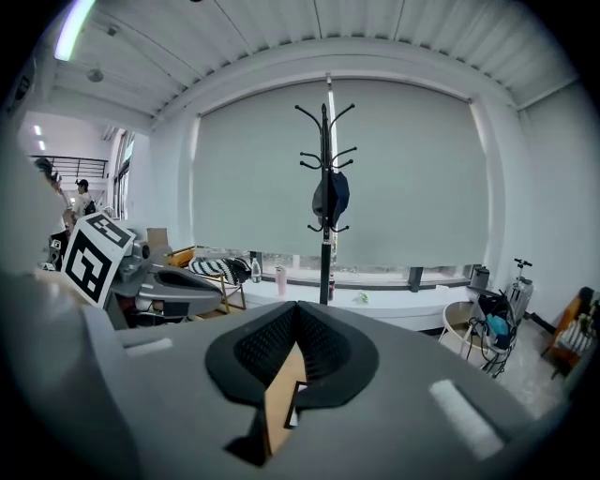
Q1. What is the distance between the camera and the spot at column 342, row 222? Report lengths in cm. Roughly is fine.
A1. 116

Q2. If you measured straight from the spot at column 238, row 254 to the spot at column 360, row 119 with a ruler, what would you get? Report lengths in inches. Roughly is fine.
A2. 71

